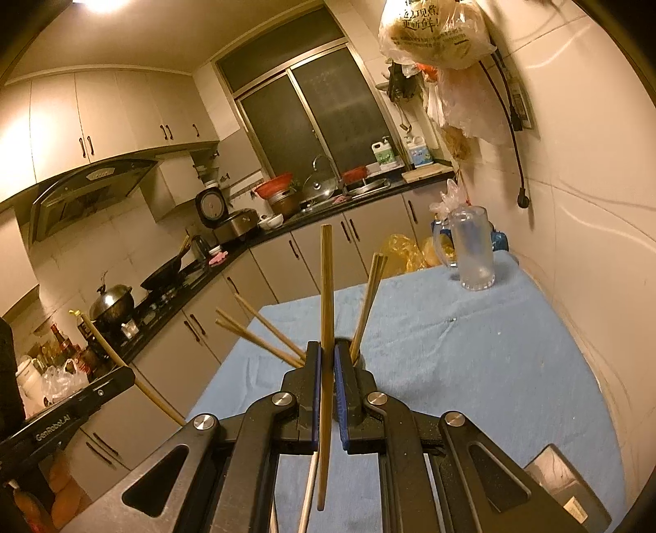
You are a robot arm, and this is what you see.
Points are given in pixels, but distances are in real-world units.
distance from point (321, 214) to point (133, 408) is roughly 143.9 centimetres
From where the picture was taken, point (431, 410) is about 27.5 centimetres away.
Seen from the camera, point (523, 338) lies at a depth of 28.7 centimetres.
In the comparison between point (133, 408) and point (135, 131), the closer to the camera is point (133, 408).
When point (321, 214) and point (476, 342) are compared by camera distance, the farther is point (321, 214).
Between point (523, 338) and point (404, 406), the distance is 35.1 centimetres.
